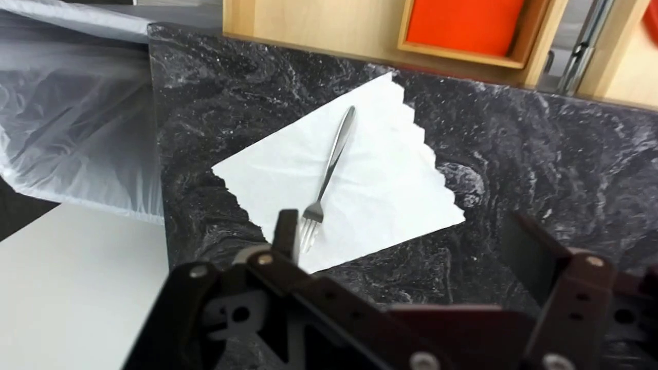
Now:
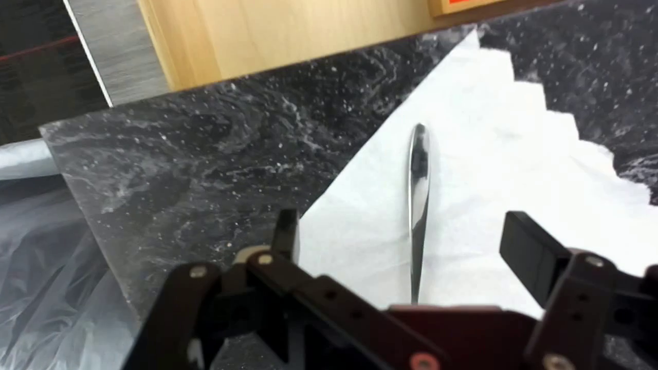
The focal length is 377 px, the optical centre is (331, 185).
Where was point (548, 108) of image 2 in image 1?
[414, 122]
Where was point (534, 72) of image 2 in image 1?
[413, 102]
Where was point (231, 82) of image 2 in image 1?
[266, 46]
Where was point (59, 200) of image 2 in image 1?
[82, 53]
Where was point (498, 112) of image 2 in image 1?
[391, 115]
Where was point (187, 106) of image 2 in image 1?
[237, 48]
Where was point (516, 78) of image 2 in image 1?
[403, 102]
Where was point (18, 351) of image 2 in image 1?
[26, 157]
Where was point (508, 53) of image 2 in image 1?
[403, 89]
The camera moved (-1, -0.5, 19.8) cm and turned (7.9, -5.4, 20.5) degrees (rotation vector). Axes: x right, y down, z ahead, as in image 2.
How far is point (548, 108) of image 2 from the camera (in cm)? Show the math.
Match in image 1: (414, 122)
Lens distortion: small
Without the rotation = (414, 122) rotated by (-7.9, 5.4, -20.5) degrees = (431, 141)
Disparity in x = 431 - 548 = -117 px
Pixels from centre = 431 - 331 = 100 px
Depth = (focal length * move right - pixels from centre * move ahead) / disparity = (377 * (-1) - 100 * 19.8) / (-117) = (-377 - 1980) / (-117) = -2357 / (-117) = 20.1 cm
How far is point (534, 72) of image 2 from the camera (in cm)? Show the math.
Match in image 1: (413, 102)
Lens distortion: small
Without the rotation = (413, 102) rotated by (-7.9, 5.4, -20.5) degrees = (422, 124)
Disparity in x = 422 - 534 = -112 px
Pixels from centre = 422 - 331 = 91 px
Depth = (focal length * move right - pixels from centre * move ahead) / disparity = (377 * (-1) - 91 * 19.8) / (-112) = (-377 - 1801.8) / (-112) = -2178.8 / (-112) = 19.5 cm
